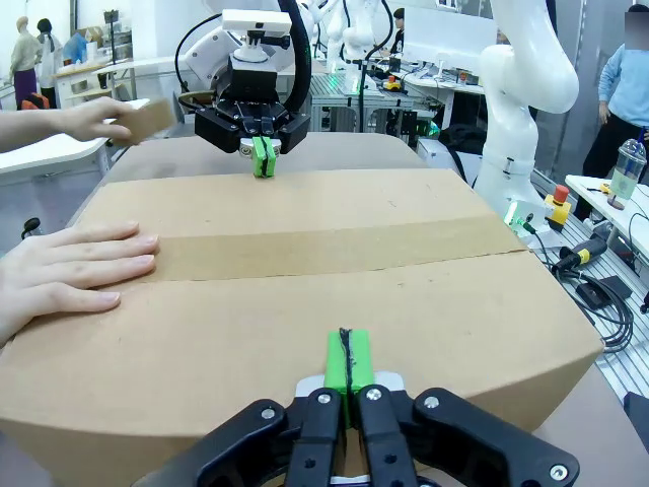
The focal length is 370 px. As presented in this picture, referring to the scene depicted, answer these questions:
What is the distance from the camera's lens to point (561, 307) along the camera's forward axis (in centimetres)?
19.8

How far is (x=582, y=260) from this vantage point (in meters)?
0.620

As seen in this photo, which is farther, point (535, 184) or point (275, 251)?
point (535, 184)

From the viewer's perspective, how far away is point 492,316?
0.635 feet

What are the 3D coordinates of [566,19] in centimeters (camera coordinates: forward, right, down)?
(232.5, 222.2, -207.7)

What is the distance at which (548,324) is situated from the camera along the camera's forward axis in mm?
187

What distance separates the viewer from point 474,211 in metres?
0.292

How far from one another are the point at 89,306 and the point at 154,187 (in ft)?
0.521

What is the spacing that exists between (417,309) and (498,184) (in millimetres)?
586

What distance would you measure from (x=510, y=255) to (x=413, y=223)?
0.077 meters

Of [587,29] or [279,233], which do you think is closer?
[279,233]

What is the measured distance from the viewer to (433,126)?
226.5 cm

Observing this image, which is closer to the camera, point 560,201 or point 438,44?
point 560,201

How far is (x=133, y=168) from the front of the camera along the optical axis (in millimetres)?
602

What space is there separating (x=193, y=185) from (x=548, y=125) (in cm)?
378.3

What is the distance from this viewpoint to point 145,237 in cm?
22.9

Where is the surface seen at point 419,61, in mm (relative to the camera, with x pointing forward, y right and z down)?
(2050, 609, -1171)

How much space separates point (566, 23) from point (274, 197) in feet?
11.974

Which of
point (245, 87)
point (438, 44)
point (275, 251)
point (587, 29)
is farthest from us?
point (587, 29)

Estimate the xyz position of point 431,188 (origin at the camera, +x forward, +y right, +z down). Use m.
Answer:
(0.325, 0.100, -0.055)

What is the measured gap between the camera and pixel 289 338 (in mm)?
178

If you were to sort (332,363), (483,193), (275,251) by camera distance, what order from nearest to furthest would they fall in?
1. (332,363)
2. (275,251)
3. (483,193)

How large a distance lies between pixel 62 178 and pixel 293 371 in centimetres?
353.0
